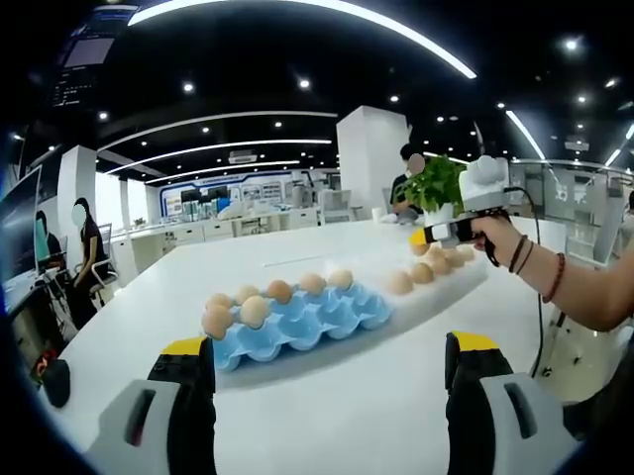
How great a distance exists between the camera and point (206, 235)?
244.7cm

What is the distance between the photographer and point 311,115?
3991 mm

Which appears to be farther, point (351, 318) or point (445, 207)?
point (445, 207)

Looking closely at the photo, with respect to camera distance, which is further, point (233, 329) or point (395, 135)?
point (395, 135)

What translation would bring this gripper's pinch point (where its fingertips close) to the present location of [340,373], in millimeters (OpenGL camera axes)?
(17, -88, -61)

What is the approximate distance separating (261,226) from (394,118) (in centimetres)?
471.6

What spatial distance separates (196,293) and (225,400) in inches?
12.69

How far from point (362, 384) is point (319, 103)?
437.6 cm

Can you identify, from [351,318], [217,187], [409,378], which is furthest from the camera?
[217,187]

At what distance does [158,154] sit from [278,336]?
646.9 centimetres

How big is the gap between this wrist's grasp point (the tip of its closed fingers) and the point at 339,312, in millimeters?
140

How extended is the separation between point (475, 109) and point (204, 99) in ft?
17.42

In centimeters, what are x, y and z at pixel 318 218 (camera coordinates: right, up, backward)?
(-11.7, 32.5, -315.6)

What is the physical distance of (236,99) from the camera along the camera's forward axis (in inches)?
113.04

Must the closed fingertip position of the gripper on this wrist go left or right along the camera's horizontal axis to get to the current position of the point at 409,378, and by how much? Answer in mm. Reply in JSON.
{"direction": "right", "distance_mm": 85}

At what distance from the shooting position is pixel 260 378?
17.9cm

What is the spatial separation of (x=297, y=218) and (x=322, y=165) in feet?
12.47

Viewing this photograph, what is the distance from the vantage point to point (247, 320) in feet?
0.74

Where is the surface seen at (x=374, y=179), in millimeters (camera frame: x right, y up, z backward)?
(860, 1064, -3545)

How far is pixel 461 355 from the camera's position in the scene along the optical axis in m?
0.07

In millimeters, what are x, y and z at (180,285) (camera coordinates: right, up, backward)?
(-374, -118, -437)

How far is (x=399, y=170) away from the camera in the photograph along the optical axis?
3.71 m

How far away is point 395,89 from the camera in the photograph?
291.8 centimetres

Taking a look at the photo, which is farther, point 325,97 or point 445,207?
point 325,97

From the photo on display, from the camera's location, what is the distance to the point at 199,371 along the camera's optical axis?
69 millimetres

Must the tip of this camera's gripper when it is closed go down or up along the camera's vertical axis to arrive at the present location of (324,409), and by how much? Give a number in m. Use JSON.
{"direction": "down", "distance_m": 0.098}

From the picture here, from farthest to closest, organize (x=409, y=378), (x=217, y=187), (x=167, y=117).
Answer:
(x=217, y=187) > (x=167, y=117) > (x=409, y=378)
